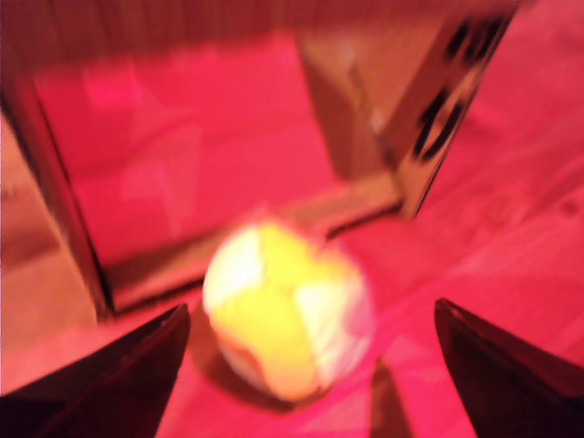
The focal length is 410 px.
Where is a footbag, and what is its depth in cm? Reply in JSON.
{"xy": [287, 310], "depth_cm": 11.3}
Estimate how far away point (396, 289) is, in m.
0.179
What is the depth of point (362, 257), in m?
0.188
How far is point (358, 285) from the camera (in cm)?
12.7
